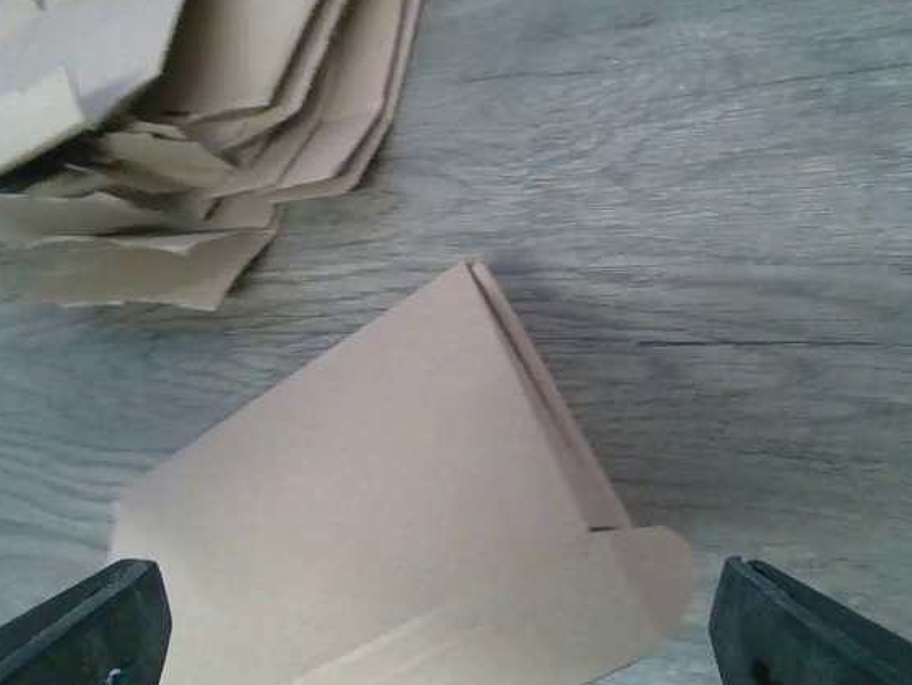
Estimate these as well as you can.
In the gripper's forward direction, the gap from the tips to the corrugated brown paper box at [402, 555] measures 69 millimeters.
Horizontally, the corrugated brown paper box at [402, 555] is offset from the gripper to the left.
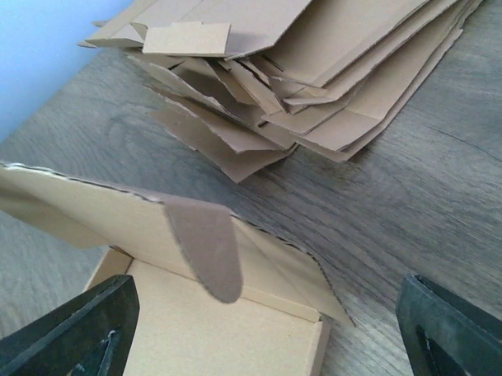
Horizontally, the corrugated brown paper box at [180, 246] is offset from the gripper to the left.
